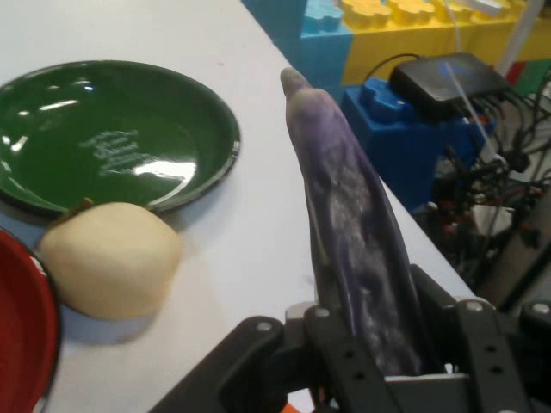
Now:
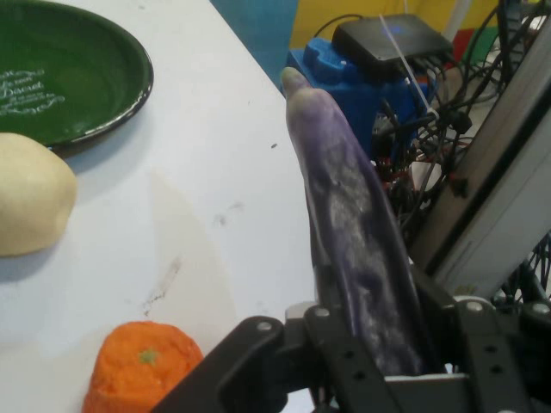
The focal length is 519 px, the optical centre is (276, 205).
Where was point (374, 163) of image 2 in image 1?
[435, 205]
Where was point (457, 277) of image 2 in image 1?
hidden
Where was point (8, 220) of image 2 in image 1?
[127, 289]
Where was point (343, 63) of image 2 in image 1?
[400, 102]
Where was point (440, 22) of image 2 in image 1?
[492, 56]
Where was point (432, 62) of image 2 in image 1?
[490, 101]
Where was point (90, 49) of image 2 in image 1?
[179, 110]
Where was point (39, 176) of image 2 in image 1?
[154, 247]
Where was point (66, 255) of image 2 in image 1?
[170, 317]
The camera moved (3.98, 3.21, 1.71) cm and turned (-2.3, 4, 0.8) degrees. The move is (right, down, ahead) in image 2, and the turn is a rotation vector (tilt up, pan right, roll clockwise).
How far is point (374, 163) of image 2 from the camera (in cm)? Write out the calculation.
In image 1: (435, 205)
Lens distortion: small
With the camera's turn undone = (435, 205) rotated by (2.3, -4, -0.8) degrees = (396, 182)
Disparity in x = 396 - 374 = 22 px
Pixels from centre = 396 - 276 = 120 px
Depth = (focal length * move right - pixels from centre * move ahead) / disparity = (519 * 3.98 - 120 * 1.71) / 22 = (2065.62 - 205.2) / 22 = 1860.42 / 22 = 84.6 cm
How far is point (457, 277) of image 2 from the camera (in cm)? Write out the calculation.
In image 1: hidden, so can't triangulate
Estimated depth ~ 71.0 cm
